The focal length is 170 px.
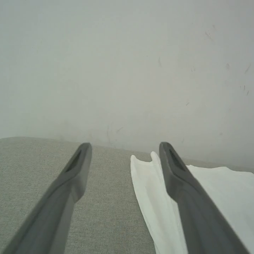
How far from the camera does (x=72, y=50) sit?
491 mm

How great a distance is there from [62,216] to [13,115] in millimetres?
636

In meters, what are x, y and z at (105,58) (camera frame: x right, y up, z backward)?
(-0.061, 0.194, -0.498)

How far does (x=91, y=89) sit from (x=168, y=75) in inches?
9.27

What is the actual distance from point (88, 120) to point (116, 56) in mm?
225

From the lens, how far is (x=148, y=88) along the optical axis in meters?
0.530

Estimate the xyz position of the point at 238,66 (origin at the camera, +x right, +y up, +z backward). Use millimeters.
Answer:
(322, 176, -488)

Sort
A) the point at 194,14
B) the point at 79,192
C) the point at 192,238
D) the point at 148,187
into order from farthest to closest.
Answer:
the point at 194,14 > the point at 148,187 > the point at 79,192 > the point at 192,238

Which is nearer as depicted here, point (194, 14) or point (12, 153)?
point (12, 153)

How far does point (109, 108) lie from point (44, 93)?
20.5 cm

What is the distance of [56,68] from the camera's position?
514 mm

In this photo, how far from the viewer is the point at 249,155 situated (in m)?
0.622

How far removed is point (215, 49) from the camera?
18.63 inches

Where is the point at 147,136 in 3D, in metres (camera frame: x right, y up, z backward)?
(0.073, -0.034, -0.604)

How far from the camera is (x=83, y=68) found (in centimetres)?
51.2

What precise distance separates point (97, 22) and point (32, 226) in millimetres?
509

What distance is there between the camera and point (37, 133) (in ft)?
2.001

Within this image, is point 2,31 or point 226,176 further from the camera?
point 2,31

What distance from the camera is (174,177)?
0.078 m

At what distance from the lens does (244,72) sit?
0.495 m

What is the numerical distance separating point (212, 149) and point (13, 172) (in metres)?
0.601

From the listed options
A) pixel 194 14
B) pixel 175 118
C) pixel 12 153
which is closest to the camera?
pixel 12 153

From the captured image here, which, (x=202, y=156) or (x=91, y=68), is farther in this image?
(x=202, y=156)
